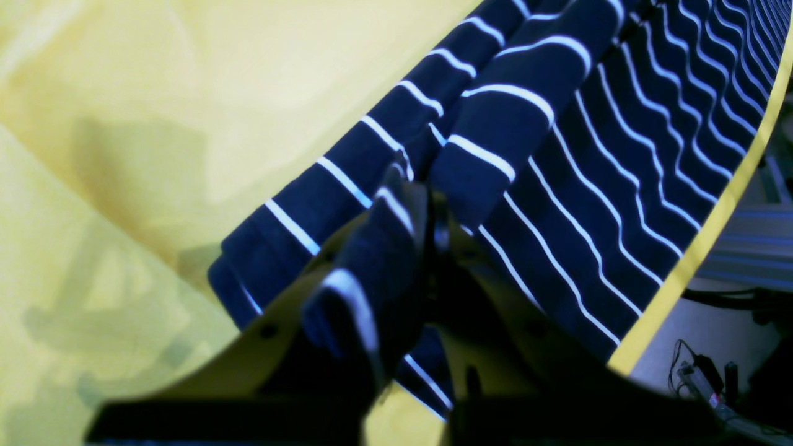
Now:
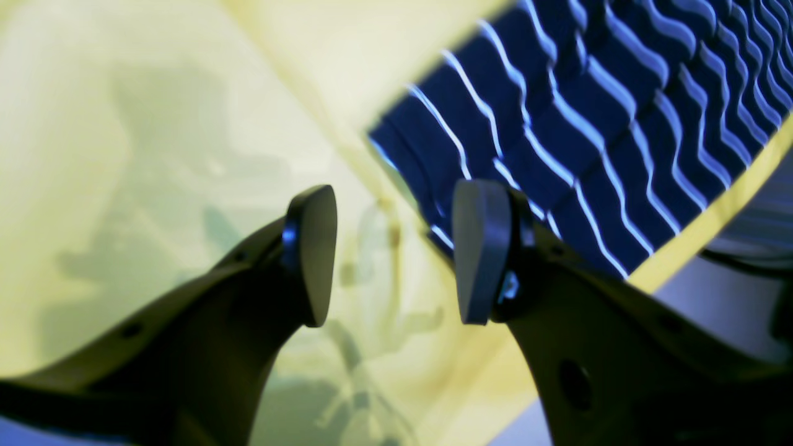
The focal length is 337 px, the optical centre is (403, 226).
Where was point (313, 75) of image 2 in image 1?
[196, 236]
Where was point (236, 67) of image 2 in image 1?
[94, 246]
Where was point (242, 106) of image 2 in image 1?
[108, 290]
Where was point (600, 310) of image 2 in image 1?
on the gripper
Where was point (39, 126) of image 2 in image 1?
out of view
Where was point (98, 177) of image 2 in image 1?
out of view
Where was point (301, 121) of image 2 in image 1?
[187, 290]
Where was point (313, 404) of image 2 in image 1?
out of view
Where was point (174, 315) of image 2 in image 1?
on the gripper
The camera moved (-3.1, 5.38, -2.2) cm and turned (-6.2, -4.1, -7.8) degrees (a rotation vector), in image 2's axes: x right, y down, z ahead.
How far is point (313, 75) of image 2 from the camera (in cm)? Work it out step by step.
Same point in image 1: (196, 236)
Lens distortion: small
Corrected for the turn = (196, 236) rotated by (6.2, 4.1, 7.8) degrees = (229, 174)
Disparity in y = 174 - 75 = 99 px
Pixels from centre = 174 - 226 = -52 px
Depth = (focal length · move down - pixels from centre · move ahead) / disparity = (337 · 5.38 - (-52) · (-2.2)) / 99 = (1813.06 - 114.4) / 99 = 1698.66 / 99 = 17.2 cm
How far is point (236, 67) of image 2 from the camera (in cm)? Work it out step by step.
Same point in image 1: (94, 246)
Lens distortion: small
Corrected for the turn = (94, 246) rotated by (6.2, 4.1, 7.8) degrees = (137, 171)
Disparity in y = 171 - 67 = 104 px
Pixels from centre = 171 - 226 = -55 px
Depth = (focal length · move down - pixels from centre · move ahead) / disparity = (337 · 5.38 - (-55) · (-2.2)) / 104 = (1813.06 - 121) / 104 = 1692.06 / 104 = 16.3 cm
